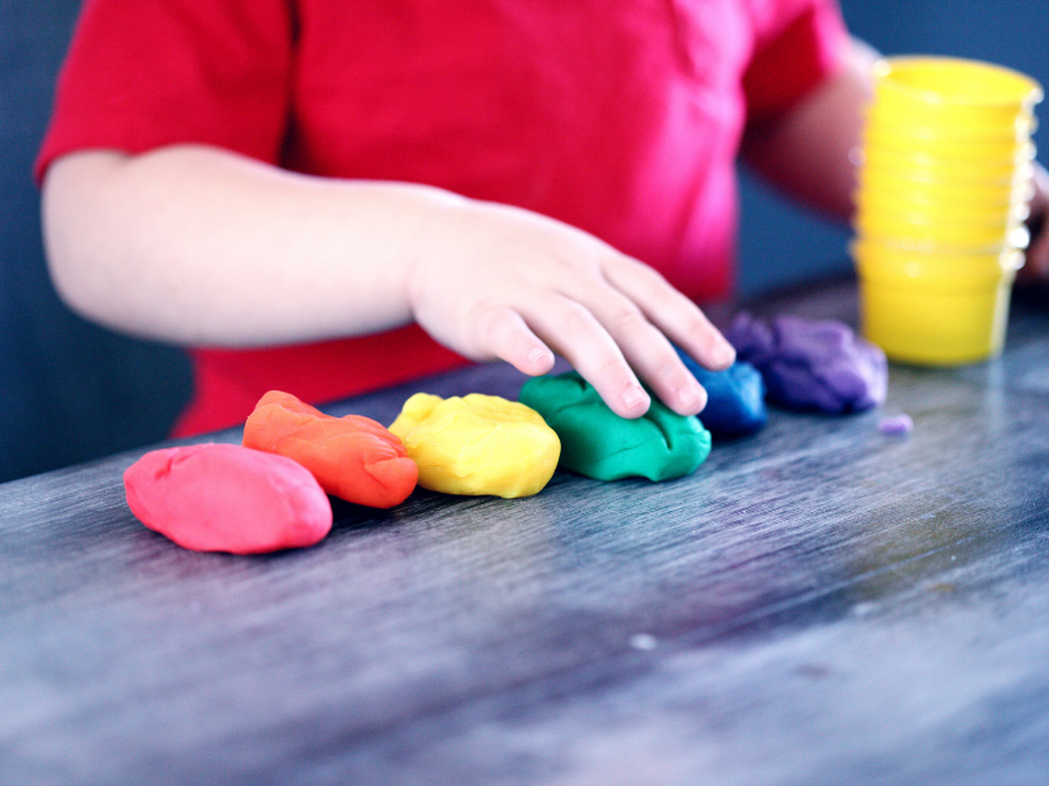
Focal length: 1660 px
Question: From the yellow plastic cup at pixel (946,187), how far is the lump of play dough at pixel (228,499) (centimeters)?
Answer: 31.8 cm

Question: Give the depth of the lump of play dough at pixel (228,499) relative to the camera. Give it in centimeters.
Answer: 47.3 cm

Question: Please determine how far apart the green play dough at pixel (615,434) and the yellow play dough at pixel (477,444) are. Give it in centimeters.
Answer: 4.6 cm

